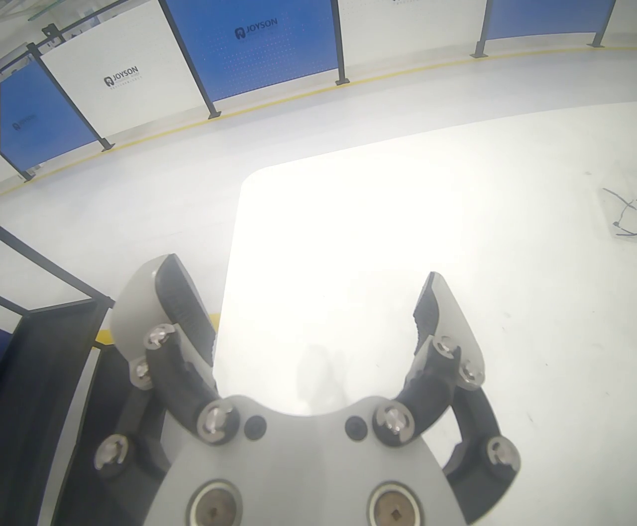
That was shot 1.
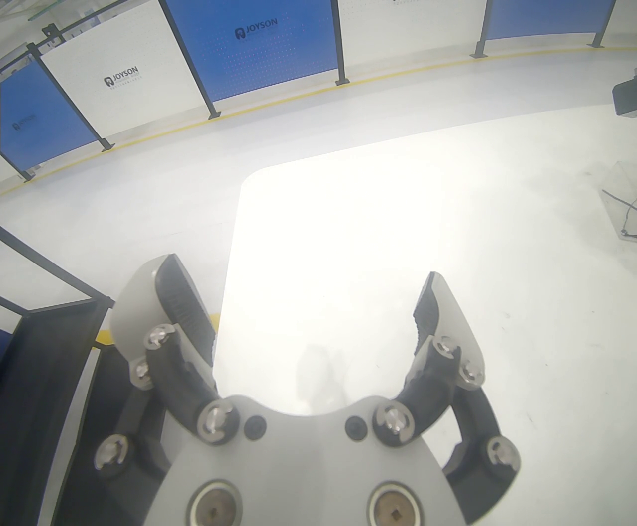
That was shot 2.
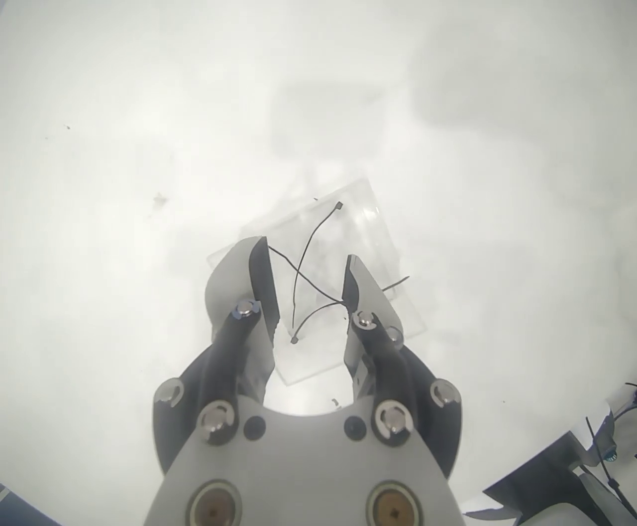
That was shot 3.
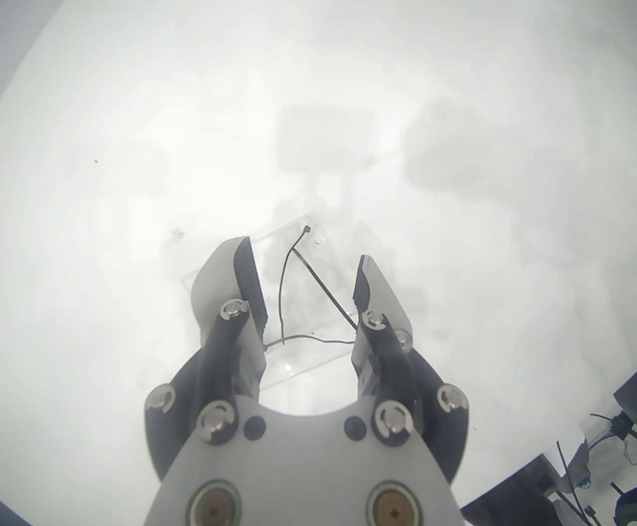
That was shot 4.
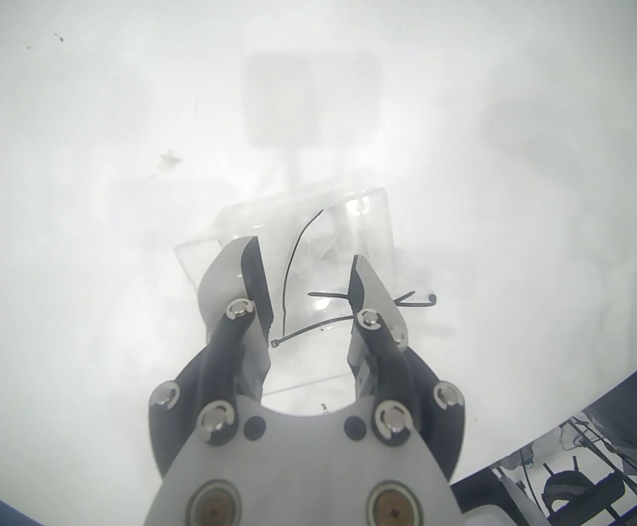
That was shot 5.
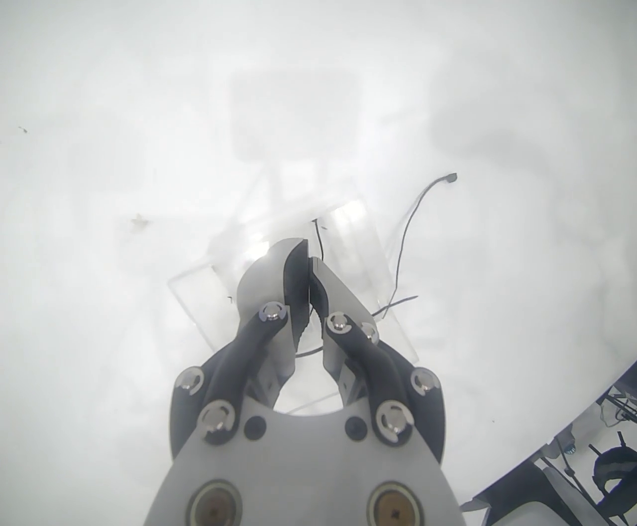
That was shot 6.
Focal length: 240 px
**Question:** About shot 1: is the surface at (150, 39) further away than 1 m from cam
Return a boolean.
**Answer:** true

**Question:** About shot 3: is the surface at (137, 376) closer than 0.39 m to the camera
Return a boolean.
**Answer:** true

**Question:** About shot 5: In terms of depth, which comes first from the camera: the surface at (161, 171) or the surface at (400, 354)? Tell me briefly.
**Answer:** The nearer one is the surface at (400, 354).

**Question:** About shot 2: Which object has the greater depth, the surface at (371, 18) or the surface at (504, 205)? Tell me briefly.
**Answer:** It would be the surface at (371, 18).

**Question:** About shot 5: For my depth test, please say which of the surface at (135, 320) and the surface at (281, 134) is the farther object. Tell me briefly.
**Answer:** The surface at (135, 320) is further away.

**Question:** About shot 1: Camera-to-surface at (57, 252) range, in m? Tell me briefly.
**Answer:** Its depth is about 1.77 m.

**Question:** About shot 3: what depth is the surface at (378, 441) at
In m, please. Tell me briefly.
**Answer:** 0.06 m from the camera.

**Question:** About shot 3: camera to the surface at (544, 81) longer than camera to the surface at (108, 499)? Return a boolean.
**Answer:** false

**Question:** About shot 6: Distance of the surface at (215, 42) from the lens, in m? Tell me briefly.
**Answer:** 0.11 m.

